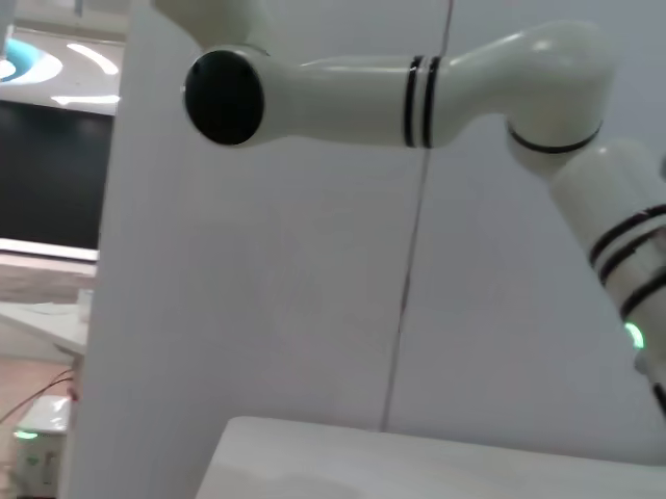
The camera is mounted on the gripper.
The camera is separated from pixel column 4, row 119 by 367.9 cm.
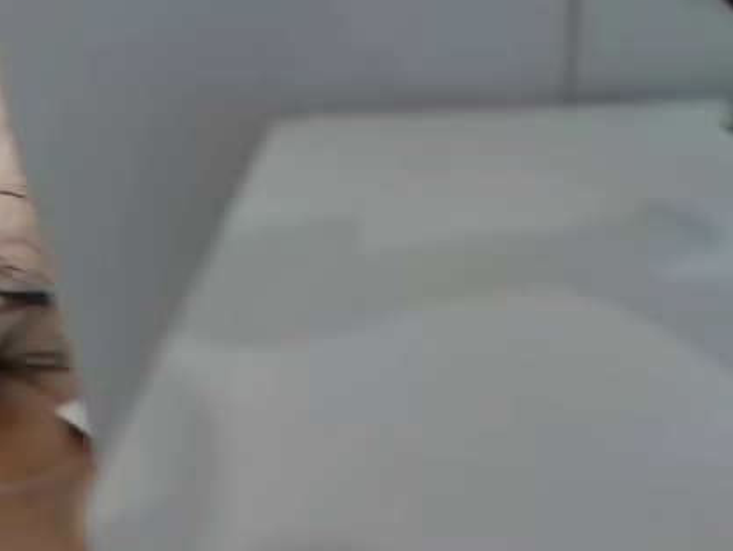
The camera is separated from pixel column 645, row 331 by 44.1 cm.
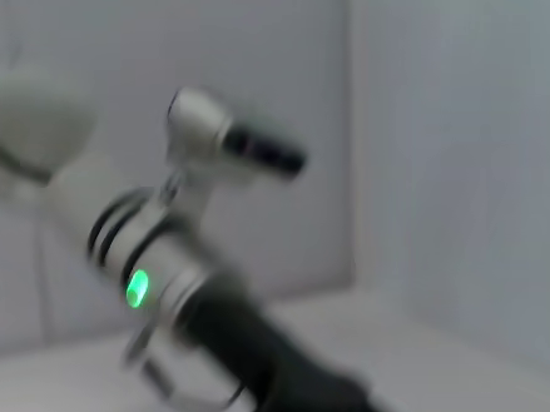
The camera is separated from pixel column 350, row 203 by 91.9 cm.
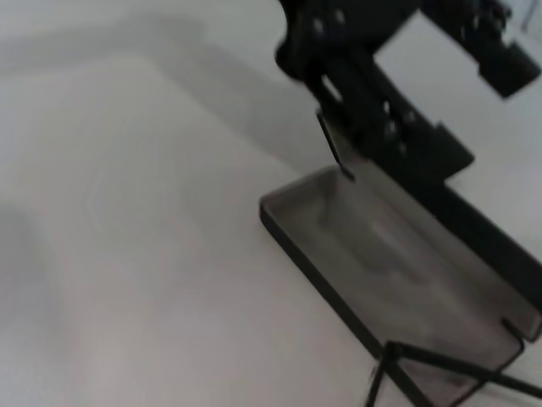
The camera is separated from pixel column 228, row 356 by 27.9 cm.
